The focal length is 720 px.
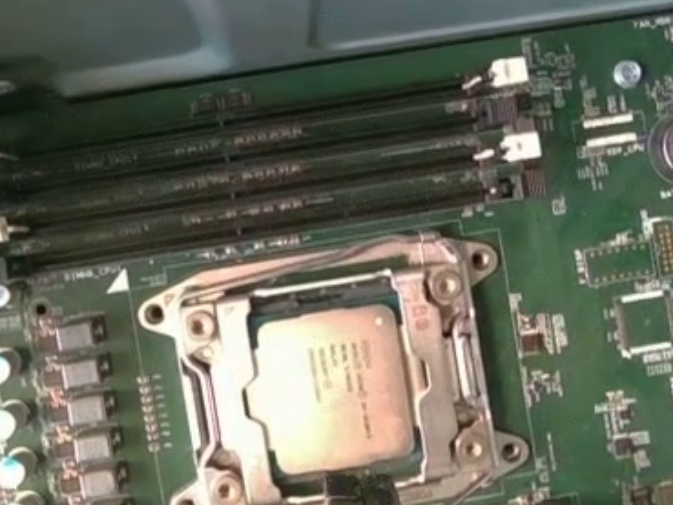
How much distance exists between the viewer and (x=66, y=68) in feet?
0.611

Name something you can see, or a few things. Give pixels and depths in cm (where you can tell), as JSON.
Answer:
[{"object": "cpu cover", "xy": [212, 403], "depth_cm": 20.1}, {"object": "thin wire lever", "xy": [301, 259]}]

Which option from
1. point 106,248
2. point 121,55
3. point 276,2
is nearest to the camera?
point 276,2

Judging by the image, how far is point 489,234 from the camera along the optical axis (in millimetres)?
210

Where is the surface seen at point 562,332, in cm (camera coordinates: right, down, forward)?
(6.5, 2.3, 21.2)

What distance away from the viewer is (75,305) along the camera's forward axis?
204 mm

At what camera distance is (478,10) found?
0.187m

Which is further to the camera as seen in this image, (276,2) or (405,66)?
(405,66)

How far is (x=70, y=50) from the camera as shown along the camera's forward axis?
0.569 ft

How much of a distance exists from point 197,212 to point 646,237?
13.0 centimetres

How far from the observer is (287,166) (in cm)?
20.4

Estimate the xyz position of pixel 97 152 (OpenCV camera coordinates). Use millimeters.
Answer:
(-68, -28, 201)

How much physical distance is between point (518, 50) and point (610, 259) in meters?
0.067

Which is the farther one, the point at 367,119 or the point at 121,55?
the point at 367,119

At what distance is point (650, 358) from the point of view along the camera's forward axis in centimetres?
21.3

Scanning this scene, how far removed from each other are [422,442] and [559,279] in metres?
0.061

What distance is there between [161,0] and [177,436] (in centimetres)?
12.1

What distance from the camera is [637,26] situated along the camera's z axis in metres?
0.211
